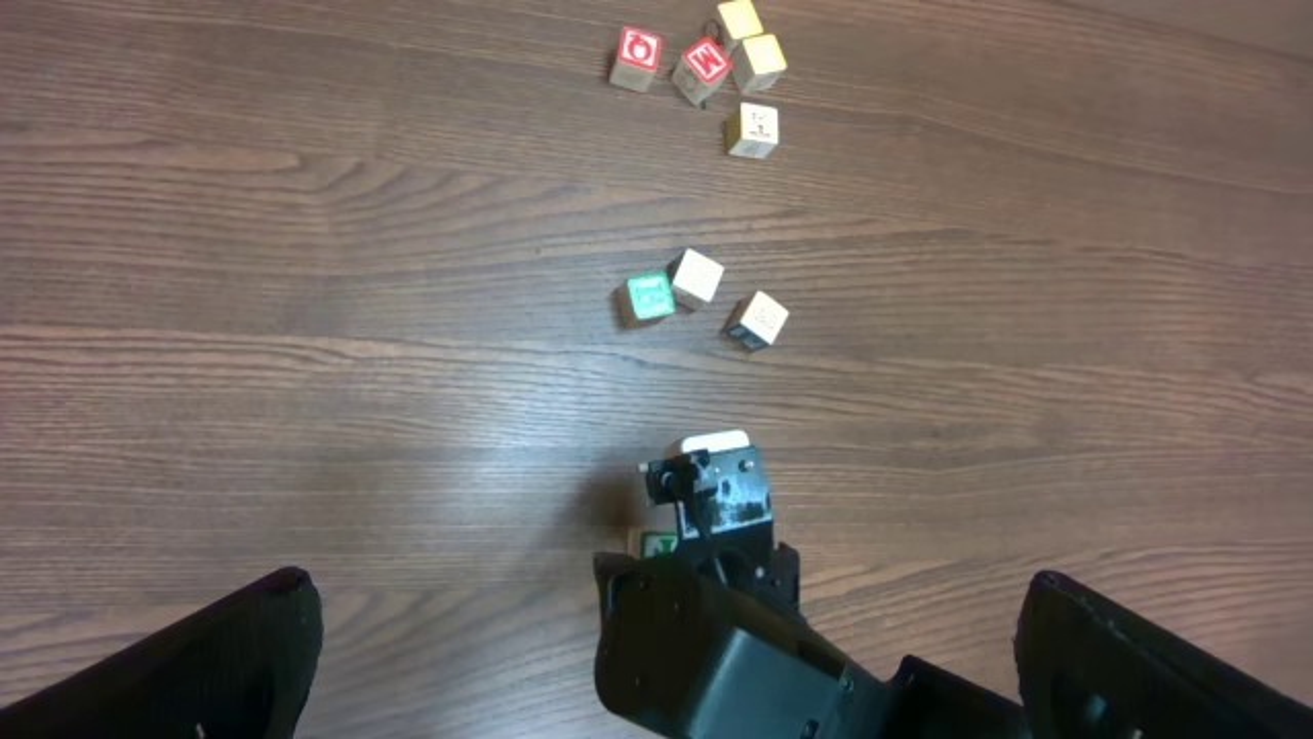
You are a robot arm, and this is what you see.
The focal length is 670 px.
the white block at [753, 122] breadth: 39 mm
